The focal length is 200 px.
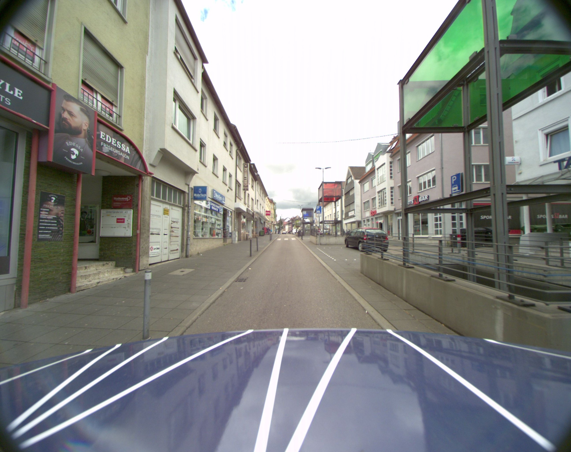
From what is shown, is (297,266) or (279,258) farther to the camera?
(279,258)

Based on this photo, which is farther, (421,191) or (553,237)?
(421,191)

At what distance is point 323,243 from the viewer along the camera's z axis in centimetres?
1680

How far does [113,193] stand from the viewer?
6.07 metres

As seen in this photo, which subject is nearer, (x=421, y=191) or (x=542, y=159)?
(x=542, y=159)

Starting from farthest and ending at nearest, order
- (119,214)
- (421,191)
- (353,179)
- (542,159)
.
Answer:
1. (353,179)
2. (421,191)
3. (542,159)
4. (119,214)

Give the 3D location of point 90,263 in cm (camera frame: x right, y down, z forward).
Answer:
(-608, 110, 622)

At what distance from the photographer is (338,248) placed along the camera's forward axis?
14217mm

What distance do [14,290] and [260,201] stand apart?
109ft

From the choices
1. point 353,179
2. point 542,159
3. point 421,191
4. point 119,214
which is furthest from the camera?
point 353,179

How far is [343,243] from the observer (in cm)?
1675

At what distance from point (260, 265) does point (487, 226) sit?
18229 mm

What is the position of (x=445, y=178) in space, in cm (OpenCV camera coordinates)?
(1244, -387, 1574)

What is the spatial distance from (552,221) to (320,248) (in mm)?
12191

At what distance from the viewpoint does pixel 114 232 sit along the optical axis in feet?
19.6

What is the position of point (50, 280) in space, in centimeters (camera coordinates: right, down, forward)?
(-469, 103, 398)

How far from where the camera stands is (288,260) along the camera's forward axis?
9806mm

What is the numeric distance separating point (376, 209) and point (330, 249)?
17543mm

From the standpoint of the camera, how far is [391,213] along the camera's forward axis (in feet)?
80.5

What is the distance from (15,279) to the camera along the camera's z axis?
3.47 m

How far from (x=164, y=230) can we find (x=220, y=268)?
2.66m

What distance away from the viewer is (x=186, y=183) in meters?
9.05

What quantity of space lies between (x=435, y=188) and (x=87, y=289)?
70.6ft
